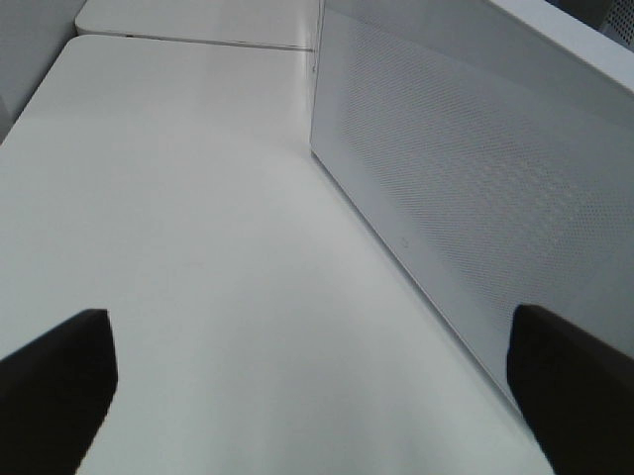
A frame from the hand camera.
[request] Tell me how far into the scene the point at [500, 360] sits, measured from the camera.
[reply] about 36.6 cm
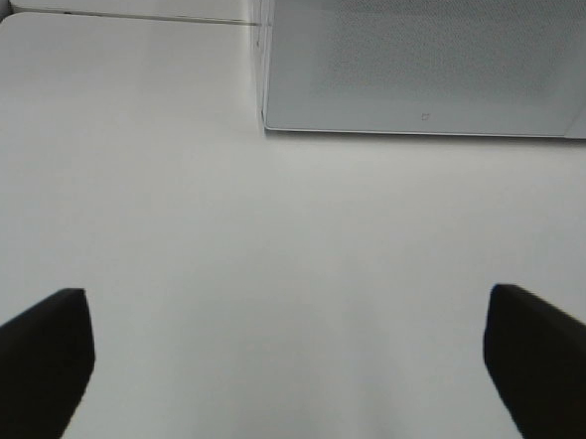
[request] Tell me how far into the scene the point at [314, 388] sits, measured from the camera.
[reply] about 36.7 cm
